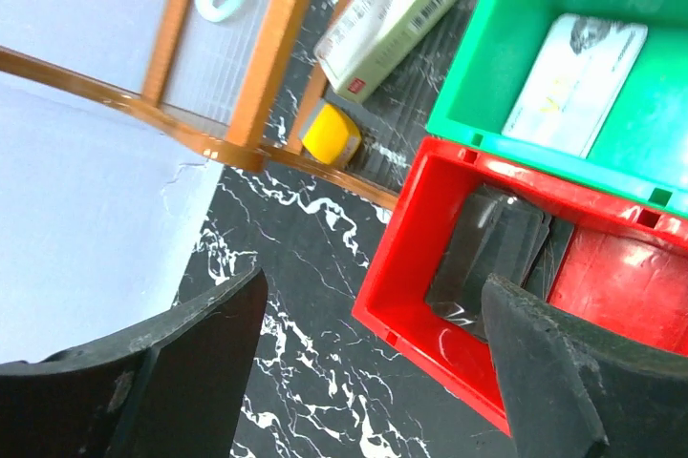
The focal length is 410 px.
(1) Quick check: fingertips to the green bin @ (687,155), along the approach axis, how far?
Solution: 9.5 cm.
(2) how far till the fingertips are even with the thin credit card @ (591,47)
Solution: 17.1 cm.
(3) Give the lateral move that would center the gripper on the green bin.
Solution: Right by 17.3 cm.
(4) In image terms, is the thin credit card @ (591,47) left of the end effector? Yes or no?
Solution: No.
